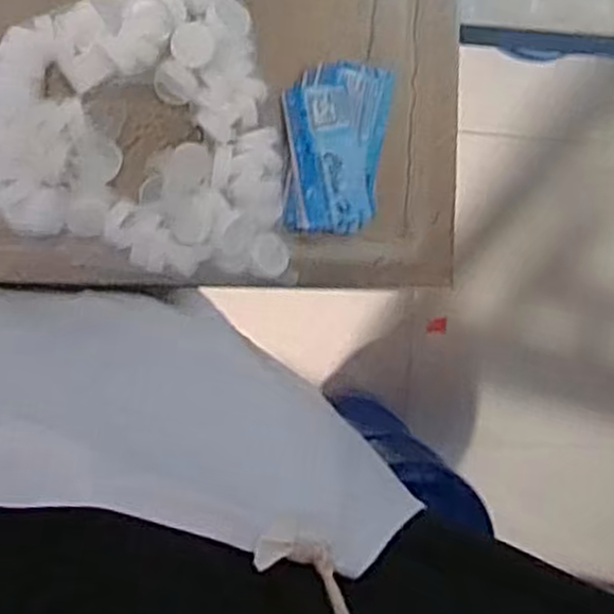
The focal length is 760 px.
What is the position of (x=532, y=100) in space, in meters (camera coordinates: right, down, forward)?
(0.419, -0.391, 1.427)

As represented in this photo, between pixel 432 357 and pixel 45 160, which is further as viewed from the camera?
pixel 432 357

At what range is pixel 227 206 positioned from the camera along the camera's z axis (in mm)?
504

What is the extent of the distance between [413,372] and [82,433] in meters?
1.29

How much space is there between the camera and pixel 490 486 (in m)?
1.60

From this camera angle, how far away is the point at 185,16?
0.48 meters

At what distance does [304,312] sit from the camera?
1453mm

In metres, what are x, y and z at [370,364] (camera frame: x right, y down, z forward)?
(0.114, 0.098, 1.522)

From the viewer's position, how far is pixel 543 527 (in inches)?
63.90

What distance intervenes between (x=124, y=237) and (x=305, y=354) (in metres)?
0.98

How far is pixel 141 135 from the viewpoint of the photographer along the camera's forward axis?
0.52m

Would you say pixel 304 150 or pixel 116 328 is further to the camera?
pixel 304 150

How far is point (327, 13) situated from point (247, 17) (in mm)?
71

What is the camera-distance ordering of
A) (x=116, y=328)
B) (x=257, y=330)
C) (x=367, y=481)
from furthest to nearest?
1. (x=257, y=330)
2. (x=116, y=328)
3. (x=367, y=481)

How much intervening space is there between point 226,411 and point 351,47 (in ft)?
1.04

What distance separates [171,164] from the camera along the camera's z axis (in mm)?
509

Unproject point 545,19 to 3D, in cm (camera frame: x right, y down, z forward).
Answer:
(19.9, -24.1, 62.7)

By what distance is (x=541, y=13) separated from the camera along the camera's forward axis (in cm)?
62.3

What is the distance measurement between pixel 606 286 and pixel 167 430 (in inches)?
56.52

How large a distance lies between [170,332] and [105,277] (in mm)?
119

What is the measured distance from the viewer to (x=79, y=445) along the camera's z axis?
28.8cm

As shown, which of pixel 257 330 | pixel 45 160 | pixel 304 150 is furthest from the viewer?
pixel 257 330

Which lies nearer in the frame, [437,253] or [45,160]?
[45,160]
